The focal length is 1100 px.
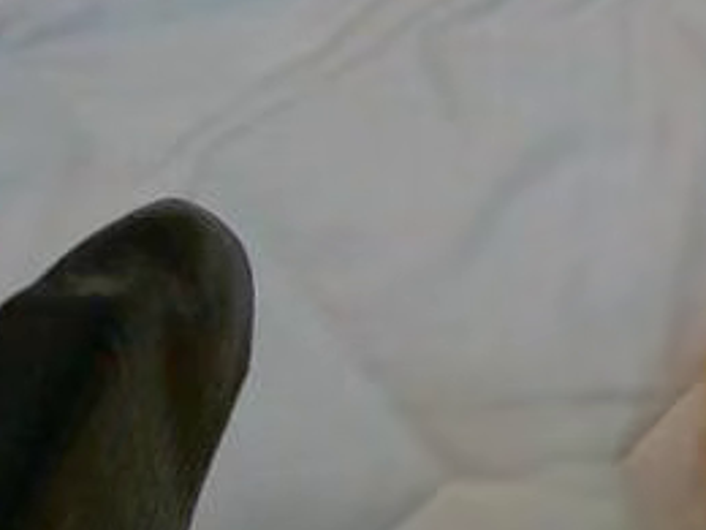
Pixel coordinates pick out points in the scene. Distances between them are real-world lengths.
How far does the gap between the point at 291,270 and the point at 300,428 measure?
3.4cm

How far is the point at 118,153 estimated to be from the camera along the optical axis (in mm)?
265

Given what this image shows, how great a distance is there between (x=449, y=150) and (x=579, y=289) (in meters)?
0.046

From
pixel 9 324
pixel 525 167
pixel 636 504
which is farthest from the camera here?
pixel 525 167

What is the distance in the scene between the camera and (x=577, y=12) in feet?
0.883

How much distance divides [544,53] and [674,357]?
0.279ft

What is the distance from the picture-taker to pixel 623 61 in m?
0.257

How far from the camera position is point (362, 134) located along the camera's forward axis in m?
0.258

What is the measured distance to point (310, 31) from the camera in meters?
0.279

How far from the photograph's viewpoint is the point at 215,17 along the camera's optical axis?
286 mm

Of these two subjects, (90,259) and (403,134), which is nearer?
(90,259)

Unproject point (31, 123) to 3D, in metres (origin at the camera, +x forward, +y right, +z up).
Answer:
(0.273, -0.076, 0.034)

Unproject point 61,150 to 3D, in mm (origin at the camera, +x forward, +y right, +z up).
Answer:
(268, -67, 27)

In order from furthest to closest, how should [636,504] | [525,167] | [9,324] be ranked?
1. [525,167]
2. [636,504]
3. [9,324]

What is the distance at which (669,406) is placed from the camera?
21.7cm

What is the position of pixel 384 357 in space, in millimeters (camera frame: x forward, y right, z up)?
(233, 7, -19)

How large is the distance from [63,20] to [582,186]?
0.465ft

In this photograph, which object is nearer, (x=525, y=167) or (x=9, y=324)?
(x=9, y=324)

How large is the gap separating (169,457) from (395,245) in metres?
0.159

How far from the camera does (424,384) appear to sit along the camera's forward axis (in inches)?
9.04

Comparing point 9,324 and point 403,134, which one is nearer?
point 9,324

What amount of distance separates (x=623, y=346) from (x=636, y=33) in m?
0.084

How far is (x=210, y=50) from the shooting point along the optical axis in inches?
10.99
